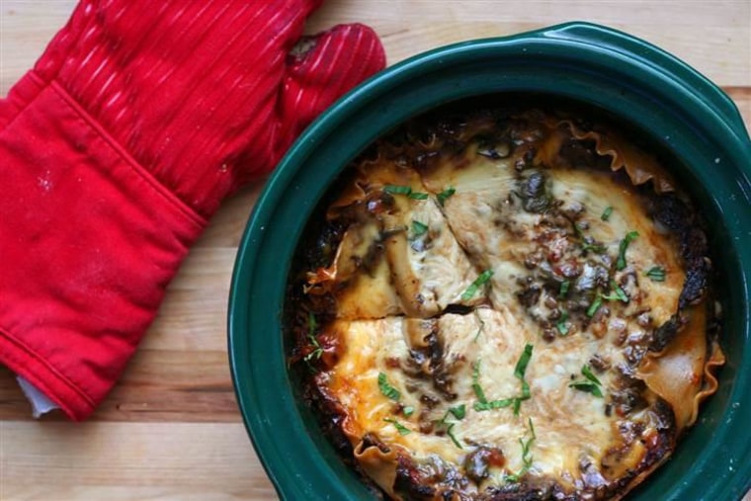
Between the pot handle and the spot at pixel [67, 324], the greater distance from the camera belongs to the spot at pixel [67, 324].
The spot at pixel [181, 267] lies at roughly 0.821 meters from the camera.
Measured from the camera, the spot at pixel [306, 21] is 0.815 meters away.
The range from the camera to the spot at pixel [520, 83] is 0.713 meters.
